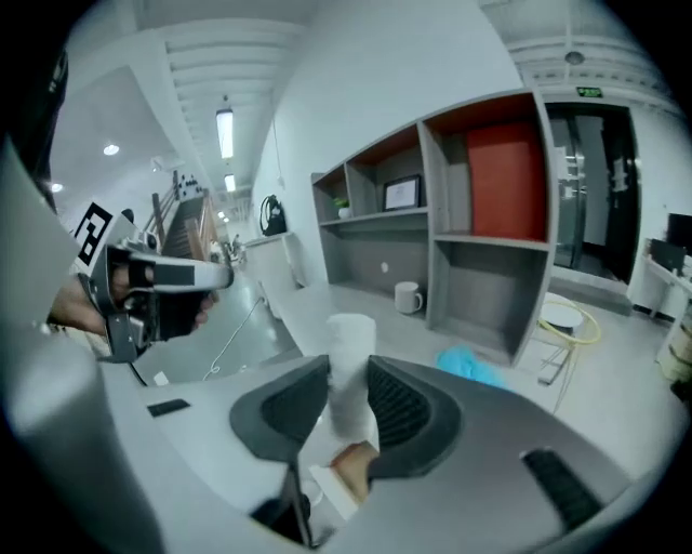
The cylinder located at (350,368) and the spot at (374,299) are 614 millimetres apart.
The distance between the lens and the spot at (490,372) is 238 millimetres.
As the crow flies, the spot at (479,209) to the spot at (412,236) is 255 millimetres.
